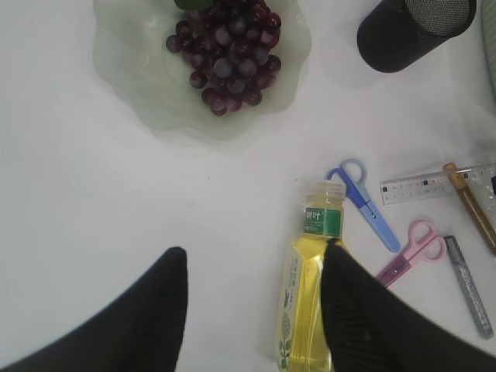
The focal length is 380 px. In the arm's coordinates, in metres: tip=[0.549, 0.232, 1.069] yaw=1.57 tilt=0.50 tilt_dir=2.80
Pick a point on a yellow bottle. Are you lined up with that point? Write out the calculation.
Yellow bottle: at (307, 302)
Where the gripper would land: (201, 228)
Error right in the picture ≈ 0.104 m
Error up in the picture ≈ -0.070 m
Picture right, in the arm's axes = (cos(yaw), sin(yaw)) = (cos(1.57), sin(1.57)) = (0.001, 1.000)
Picture up, in the arm's axes = (-sin(yaw), cos(yaw)) = (-1.000, 0.001)
Move = error right · picture right + error up · picture up = 0.104 · (0.001, 1.000) + (-0.070) · (-1.000, 0.001) = (0.070, 0.104) m
Goal = tip + move = (0.549, 0.232) + (0.070, 0.104) = (0.619, 0.336) m
Distance to move = √(0.070² + 0.104²) = 0.125 m
Lined up (within 0.02 m)? 0.125 ≥ 0.02, so no
